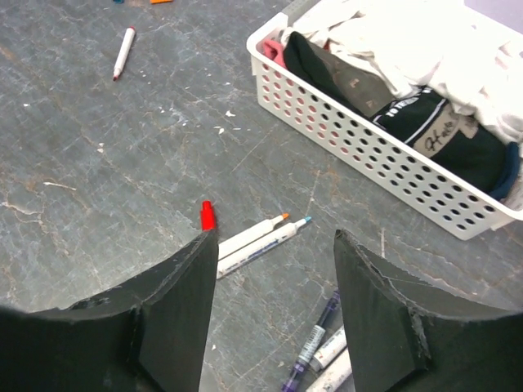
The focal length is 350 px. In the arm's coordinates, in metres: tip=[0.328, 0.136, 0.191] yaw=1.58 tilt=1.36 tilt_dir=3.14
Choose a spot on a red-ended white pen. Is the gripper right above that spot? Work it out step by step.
Red-ended white pen: pixel (130, 32)
Going straight down, the gripper lands at: (259, 309)
Gap right in the image ≈ -0.172 m
Gap up in the image ≈ 0.330 m
Image right, in the arm's axes = (cos(yaw), sin(yaw)) = (cos(1.58), sin(1.58)) = (-0.009, 1.000)
Image up, in the arm's axes = (-sin(yaw), cos(yaw)) = (-1.000, -0.009)
Move = gap right · image right + gap up · image up = -0.172 · (-0.009, 1.000) + 0.330 · (-1.000, -0.009) = (-0.328, -0.175) m
Target = tip + move = (0.328, 0.136) + (-0.328, -0.175) = (0.000, -0.039) m
Distance to move = √((-0.328)² + (-0.175)²) = 0.372 m
Lined up (within 0.02 m)? 0.372 ≥ 0.02, so no
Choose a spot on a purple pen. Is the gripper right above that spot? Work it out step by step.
Purple pen: pixel (313, 340)
Going straight down, the gripper lands at: (259, 309)
Gap right in the image ≈ 0.045 m
Gap up in the image ≈ -0.026 m
Image right, in the arm's axes = (cos(yaw), sin(yaw)) = (cos(1.58), sin(1.58)) = (-0.009, 1.000)
Image up, in the arm's axes = (-sin(yaw), cos(yaw)) = (-1.000, -0.009)
Move = gap right · image right + gap up · image up = 0.045 · (-0.009, 1.000) + (-0.026) · (-1.000, -0.009) = (0.026, 0.045) m
Target = tip + move = (0.328, 0.136) + (0.026, 0.045) = (0.354, 0.181) m
Distance to move = √(0.026² + 0.045²) = 0.052 m
Lined up (within 0.02 m)? 0.052 ≥ 0.02, so no
